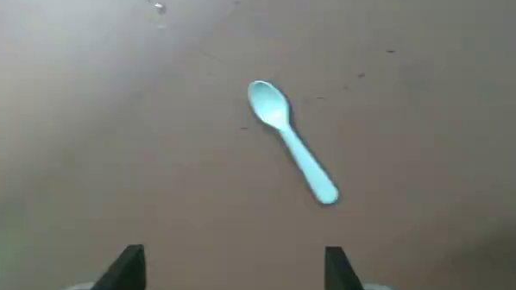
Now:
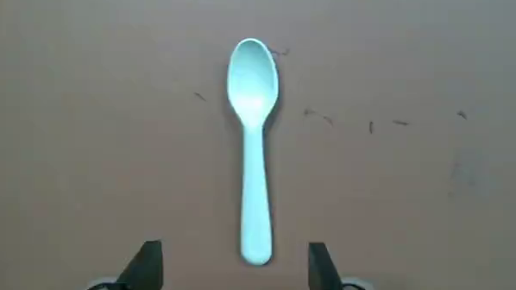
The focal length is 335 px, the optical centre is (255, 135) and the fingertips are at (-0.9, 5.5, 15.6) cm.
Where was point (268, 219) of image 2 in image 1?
[323, 173]
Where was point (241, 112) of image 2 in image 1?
[270, 122]
